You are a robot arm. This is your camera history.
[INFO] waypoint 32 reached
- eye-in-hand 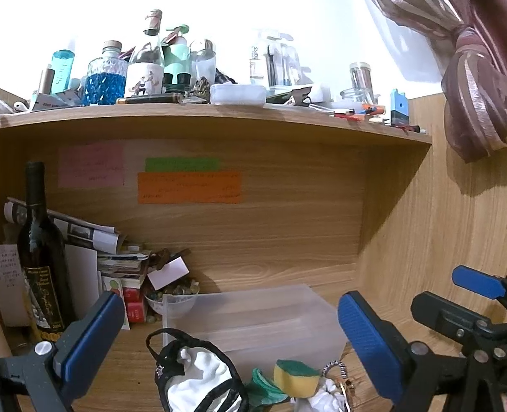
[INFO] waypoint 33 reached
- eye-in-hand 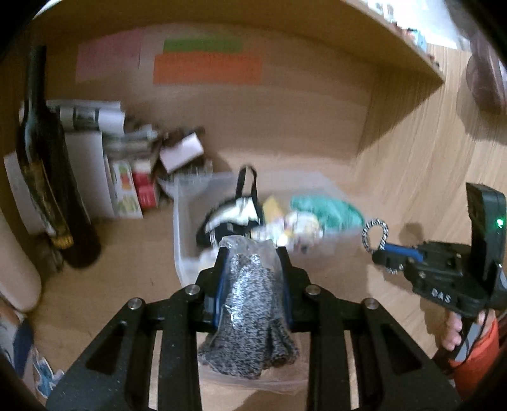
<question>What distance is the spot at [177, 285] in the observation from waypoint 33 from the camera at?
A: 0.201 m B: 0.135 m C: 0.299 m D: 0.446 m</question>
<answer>A</answer>
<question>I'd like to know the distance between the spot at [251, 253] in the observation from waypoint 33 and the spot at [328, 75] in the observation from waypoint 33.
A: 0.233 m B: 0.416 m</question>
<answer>B</answer>
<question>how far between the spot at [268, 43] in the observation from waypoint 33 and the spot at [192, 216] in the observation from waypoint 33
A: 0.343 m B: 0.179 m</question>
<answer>A</answer>
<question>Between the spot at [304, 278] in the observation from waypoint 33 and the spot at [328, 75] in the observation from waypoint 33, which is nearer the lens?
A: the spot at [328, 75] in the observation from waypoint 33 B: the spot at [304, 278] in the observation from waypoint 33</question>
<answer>B</answer>
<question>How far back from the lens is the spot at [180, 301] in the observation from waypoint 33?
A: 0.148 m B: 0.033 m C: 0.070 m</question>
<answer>C</answer>
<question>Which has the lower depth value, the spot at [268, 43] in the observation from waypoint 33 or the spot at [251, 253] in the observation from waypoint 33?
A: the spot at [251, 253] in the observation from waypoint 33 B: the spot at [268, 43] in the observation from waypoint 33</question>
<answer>A</answer>
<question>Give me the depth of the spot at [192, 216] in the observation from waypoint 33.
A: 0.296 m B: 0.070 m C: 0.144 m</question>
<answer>A</answer>
